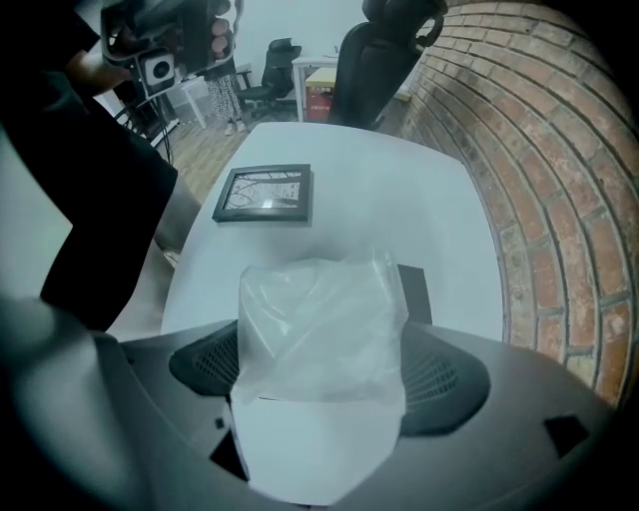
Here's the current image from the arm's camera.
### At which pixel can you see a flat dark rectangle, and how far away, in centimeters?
[414, 292], 19cm

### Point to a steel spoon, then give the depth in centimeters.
I can't see the steel spoon here.

